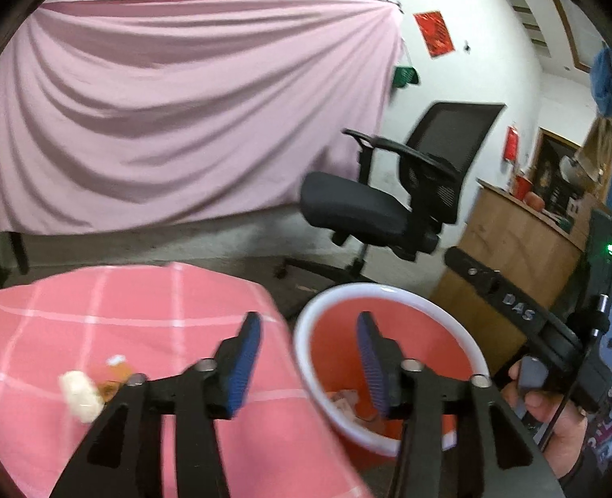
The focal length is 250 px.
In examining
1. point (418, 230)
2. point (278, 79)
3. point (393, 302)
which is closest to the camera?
point (393, 302)

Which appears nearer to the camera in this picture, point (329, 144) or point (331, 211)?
point (331, 211)

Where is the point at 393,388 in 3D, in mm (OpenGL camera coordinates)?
(28, -45, -67)

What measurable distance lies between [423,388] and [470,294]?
764 millimetres

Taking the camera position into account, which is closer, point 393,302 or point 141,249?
point 393,302

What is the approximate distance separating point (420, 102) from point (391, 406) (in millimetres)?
1532

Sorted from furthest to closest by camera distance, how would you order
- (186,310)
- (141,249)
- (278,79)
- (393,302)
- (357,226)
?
(141,249)
(278,79)
(357,226)
(393,302)
(186,310)

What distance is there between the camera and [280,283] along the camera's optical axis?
1.099 m

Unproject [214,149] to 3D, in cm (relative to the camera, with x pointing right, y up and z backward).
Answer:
(-34.9, 38.1, -83.7)

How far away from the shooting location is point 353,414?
40.5 centimetres

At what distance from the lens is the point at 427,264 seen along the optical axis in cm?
166.0

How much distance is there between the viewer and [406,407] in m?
0.060

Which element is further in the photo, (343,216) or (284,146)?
(284,146)

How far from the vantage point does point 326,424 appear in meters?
0.169

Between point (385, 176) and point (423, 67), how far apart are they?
74.2cm

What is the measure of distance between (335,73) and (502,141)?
205.6 centimetres

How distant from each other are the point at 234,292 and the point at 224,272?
0.832m

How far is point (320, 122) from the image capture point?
3.119 feet

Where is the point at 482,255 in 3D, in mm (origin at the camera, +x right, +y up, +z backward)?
(537, -15, -612)

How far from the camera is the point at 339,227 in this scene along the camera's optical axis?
2.061ft

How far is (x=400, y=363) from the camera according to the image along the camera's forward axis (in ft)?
0.248

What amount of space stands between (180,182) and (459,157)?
0.955 meters

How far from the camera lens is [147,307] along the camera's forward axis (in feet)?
0.740
